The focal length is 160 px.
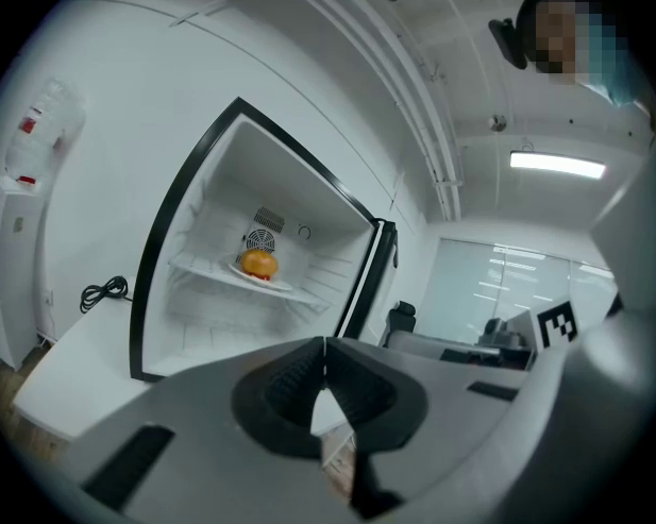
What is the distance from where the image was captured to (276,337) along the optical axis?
18.11 inches

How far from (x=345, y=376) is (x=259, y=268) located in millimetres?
300

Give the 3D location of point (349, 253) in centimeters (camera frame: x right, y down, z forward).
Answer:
(5.8, -2.3, 43.2)

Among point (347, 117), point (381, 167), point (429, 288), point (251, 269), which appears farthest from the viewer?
point (429, 288)

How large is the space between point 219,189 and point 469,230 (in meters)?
3.294

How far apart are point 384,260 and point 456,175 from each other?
2.399 meters

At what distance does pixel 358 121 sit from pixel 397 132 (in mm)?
772

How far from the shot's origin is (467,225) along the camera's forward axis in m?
2.237

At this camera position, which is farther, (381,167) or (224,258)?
(381,167)

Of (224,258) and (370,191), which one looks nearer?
(224,258)

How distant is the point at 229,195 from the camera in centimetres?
34.7

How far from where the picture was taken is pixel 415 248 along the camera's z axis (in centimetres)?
239.9

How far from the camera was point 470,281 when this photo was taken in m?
2.083

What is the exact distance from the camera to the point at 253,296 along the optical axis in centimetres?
44.0

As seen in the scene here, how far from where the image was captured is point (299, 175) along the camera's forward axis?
0.933 ft

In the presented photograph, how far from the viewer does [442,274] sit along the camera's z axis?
2.419 metres

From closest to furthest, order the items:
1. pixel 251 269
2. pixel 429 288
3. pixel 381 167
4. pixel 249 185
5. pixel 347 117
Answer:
pixel 251 269 < pixel 249 185 < pixel 347 117 < pixel 381 167 < pixel 429 288

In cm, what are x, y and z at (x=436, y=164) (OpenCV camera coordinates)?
(131.8, -118.2, 154.9)

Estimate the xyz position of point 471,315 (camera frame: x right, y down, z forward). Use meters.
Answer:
(2.213, 0.829, 1.936)

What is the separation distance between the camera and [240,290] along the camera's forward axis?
413 mm

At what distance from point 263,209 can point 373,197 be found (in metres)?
1.321

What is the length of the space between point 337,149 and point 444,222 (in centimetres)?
251.9

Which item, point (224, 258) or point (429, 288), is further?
point (429, 288)
